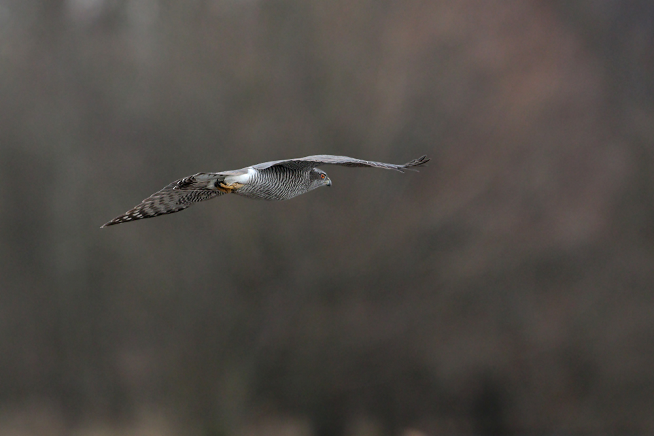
Depth to the bird of prey seen at [251, 183], please. (in m)
2.08

What's the depth of the spot at pixel [260, 174] in this frame? (in m)
2.10

How far would I have to move to get from the spot at pixel [260, 174] to the bird of prey seen at [251, 183] in a straight line? (in m)
0.03

